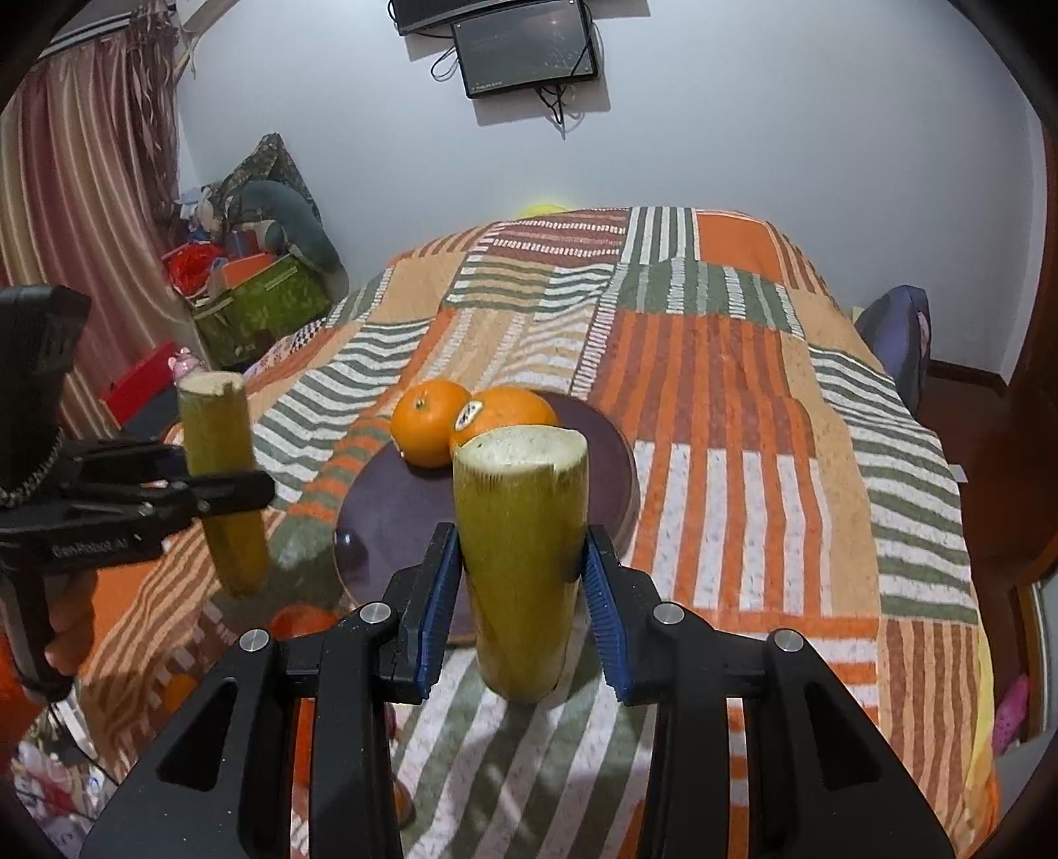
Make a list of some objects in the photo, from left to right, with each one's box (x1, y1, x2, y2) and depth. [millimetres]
red plastic bag: [163, 243, 224, 297]; 1164 mm
pink plush toy: [168, 347, 202, 383]; 755 mm
green storage box: [192, 255, 331, 368]; 1235 mm
orange fruit: [268, 604, 339, 640]; 175 mm
dark round plate: [335, 392, 639, 644]; 261 mm
orange fruit: [391, 379, 470, 468]; 266 mm
orange fruit: [449, 386, 559, 454]; 232 mm

